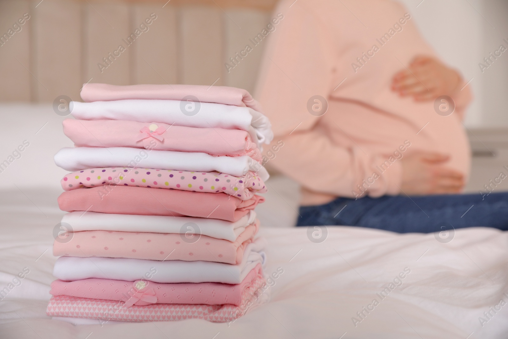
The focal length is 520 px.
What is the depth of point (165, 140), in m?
0.49
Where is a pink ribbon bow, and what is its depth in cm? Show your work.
Position in the image: (142, 297)
Edge pixels: (123, 305), (155, 294)
Size in the image = √((155 - 123)² + (305 - 294)²) = 34 px
Physical size ≈ 3.1 cm
Depth = focal length · physical size / size in the image = 520 · 3.1 / 34 = 47.4 cm
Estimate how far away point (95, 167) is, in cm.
51.0
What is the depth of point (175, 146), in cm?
49.7
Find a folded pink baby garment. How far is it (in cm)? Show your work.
Position in the image: (144, 312)
Edge pixels: (47, 307), (260, 303)
Size in the image = √((260 - 47)² + (307 - 303)²) = 213 px
Physical size ≈ 20.0 cm
Depth = focal length · physical size / size in the image = 520 · 20.0 / 213 = 48.8 cm
